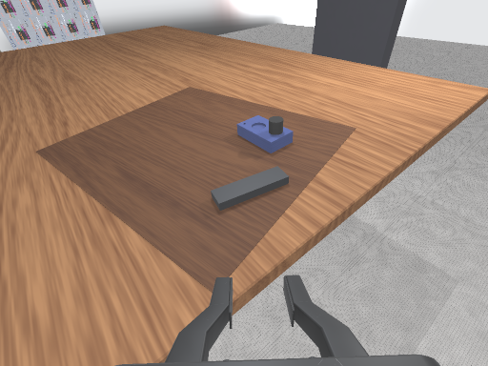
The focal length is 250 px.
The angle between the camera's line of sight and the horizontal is 40°.
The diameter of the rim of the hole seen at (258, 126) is 2.6 centimetres.
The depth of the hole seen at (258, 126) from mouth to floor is 0.4 centimetres.
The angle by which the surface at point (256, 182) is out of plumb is 89°.
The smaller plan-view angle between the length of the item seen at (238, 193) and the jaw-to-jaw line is 26°.
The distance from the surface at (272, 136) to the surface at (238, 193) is 14.0 centimetres.
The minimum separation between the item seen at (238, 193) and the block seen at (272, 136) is 5.4 centimetres.
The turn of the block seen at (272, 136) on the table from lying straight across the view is 51°.
